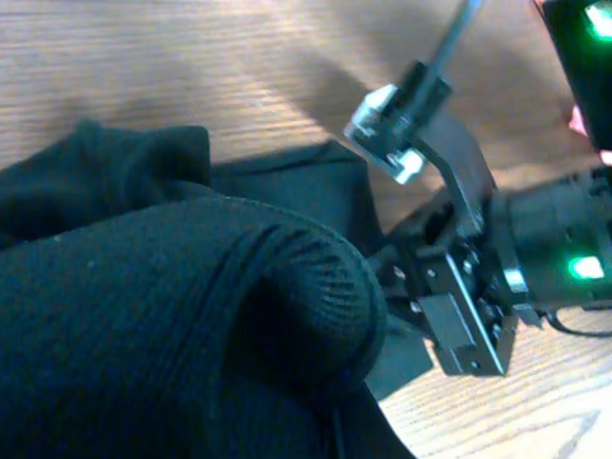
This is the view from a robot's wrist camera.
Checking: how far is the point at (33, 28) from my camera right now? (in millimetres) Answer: About 263 mm.
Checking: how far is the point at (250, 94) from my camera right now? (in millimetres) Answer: About 294 mm.
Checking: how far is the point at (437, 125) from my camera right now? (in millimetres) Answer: About 191 mm.
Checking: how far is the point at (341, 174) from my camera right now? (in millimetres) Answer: About 293 mm.
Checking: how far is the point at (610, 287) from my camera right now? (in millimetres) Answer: About 160 mm.
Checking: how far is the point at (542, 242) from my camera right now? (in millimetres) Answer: About 167 mm.
